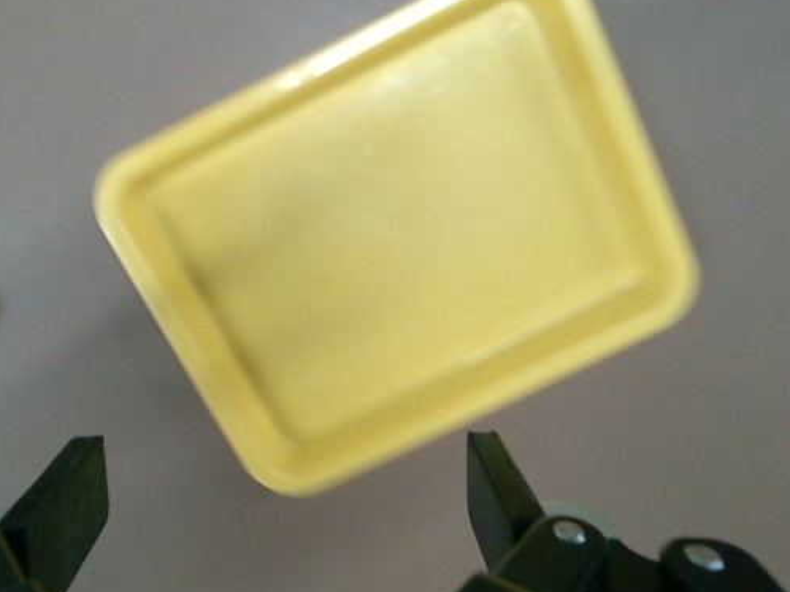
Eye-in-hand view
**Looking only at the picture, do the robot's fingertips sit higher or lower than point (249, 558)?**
Higher

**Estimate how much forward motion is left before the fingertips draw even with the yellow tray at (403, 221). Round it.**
26cm

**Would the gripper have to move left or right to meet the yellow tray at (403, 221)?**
Right

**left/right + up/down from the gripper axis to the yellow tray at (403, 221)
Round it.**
7cm to the right, then 3cm up

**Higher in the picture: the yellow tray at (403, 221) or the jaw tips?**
The yellow tray at (403, 221)

